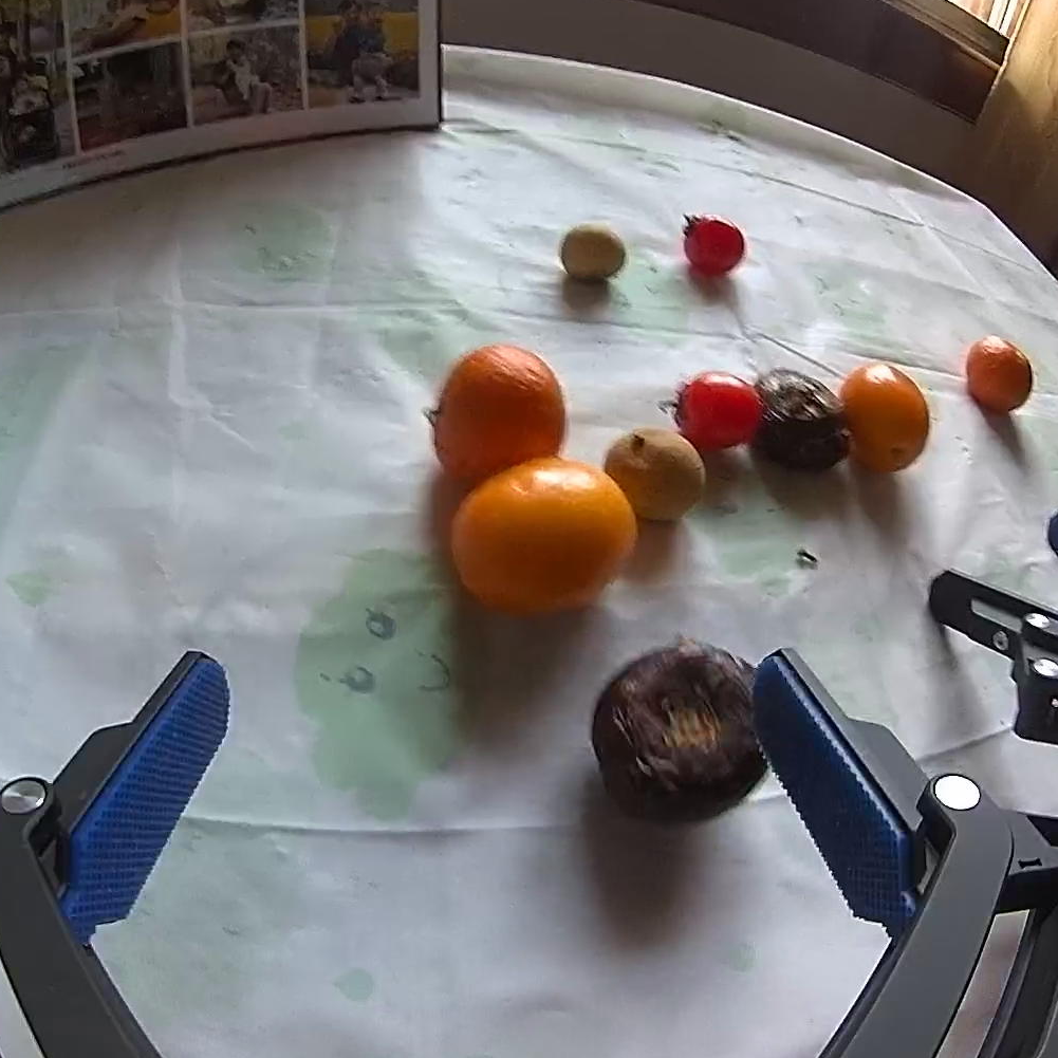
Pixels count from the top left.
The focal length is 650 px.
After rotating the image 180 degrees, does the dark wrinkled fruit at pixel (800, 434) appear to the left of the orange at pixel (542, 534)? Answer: yes
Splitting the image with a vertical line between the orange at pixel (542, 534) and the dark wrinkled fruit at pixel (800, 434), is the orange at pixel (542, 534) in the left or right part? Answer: left
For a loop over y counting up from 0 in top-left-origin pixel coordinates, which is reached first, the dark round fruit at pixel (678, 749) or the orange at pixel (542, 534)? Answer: the orange
